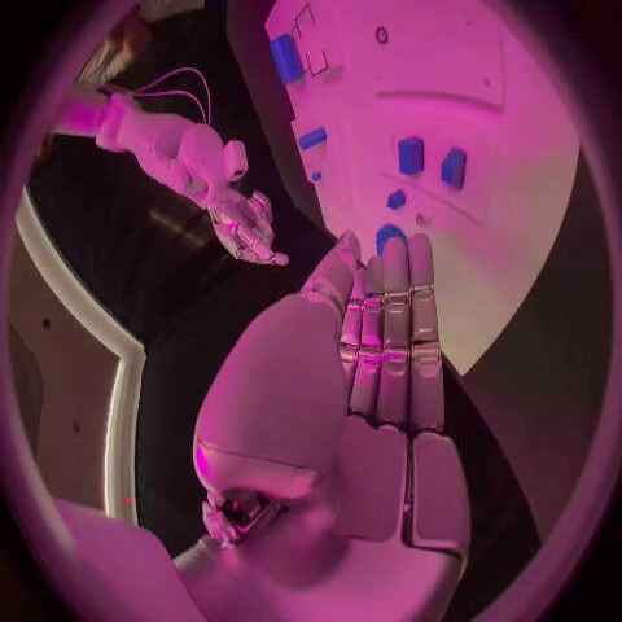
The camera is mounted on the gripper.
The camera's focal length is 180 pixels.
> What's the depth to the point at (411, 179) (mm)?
122
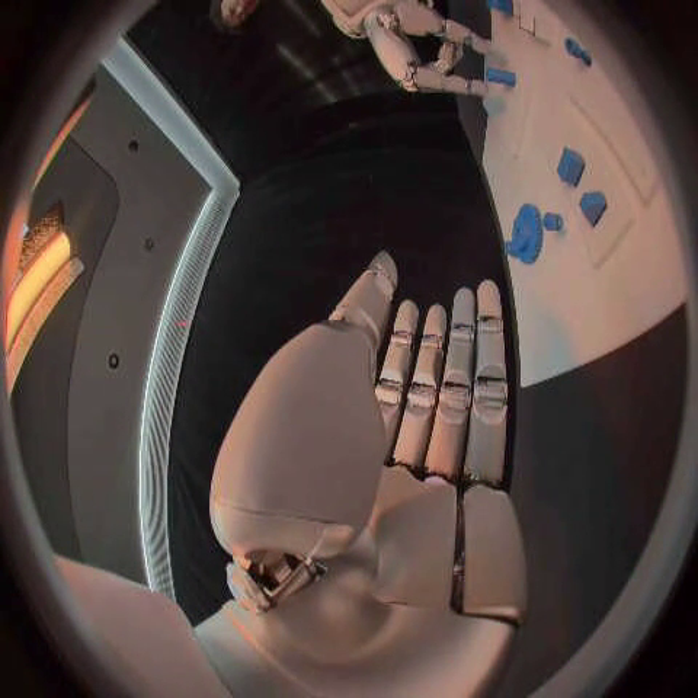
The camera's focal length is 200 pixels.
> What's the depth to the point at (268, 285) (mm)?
861
